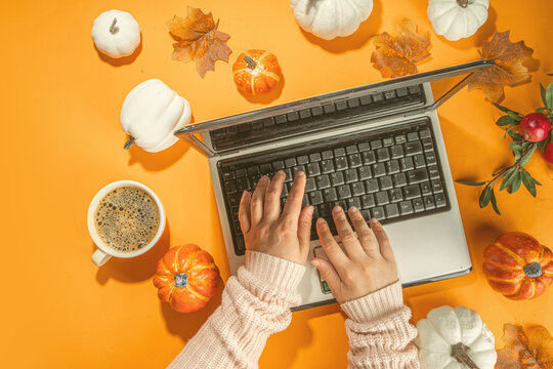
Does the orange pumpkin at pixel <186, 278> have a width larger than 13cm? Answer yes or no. no
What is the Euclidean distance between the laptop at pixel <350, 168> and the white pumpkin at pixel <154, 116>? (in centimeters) Straight-line distance, the laptop at pixel <350, 168> to the white pumpkin at pixel <154, 116>: 26.9cm.
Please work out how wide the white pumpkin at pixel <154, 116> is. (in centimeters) For the white pumpkin at pixel <154, 116>, the width is 8.9cm.
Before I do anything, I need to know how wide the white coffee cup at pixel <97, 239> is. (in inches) The physical width of the white coffee cup at pixel <97, 239> comes out to 3.9in.
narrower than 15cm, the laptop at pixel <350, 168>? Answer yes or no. no
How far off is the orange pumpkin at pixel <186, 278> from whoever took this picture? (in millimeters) The orange pumpkin at pixel <186, 278> appears at a camera distance of 625mm.
